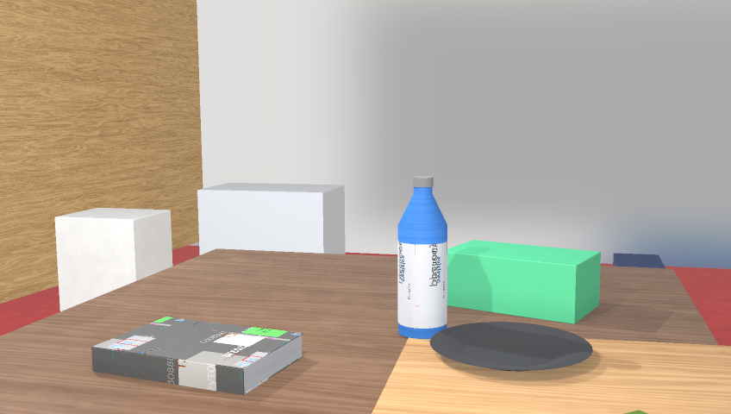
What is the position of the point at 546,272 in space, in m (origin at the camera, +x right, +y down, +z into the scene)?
(0.272, 0.099, 1.176)

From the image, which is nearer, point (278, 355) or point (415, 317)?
point (278, 355)

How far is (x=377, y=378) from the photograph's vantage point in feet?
3.079

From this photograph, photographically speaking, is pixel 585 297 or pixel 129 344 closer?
pixel 129 344

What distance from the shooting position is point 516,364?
964 mm

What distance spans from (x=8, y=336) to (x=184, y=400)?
15.63 inches

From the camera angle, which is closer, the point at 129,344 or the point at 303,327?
the point at 129,344

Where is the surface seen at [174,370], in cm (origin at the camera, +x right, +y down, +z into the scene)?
(-22.5, 19.2, 91.9)

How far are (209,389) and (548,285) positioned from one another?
0.540m

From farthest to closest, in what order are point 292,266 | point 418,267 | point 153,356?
point 292,266
point 418,267
point 153,356

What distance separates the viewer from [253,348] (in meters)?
0.953

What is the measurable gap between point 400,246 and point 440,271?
0.066 m

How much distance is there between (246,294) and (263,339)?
1.237 feet

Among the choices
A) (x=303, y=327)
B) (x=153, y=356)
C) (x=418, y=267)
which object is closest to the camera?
(x=153, y=356)

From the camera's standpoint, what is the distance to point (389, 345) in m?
1.066

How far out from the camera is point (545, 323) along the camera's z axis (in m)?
1.166

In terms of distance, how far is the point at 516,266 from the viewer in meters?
1.200

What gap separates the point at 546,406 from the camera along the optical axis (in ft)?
2.753

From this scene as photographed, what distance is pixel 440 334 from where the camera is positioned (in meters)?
1.057

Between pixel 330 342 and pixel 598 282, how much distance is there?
465mm

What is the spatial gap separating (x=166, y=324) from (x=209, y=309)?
0.203 metres

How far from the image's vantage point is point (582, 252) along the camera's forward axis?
1254 millimetres

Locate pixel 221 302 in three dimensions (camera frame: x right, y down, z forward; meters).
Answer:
(-0.242, 0.159, 1.307)
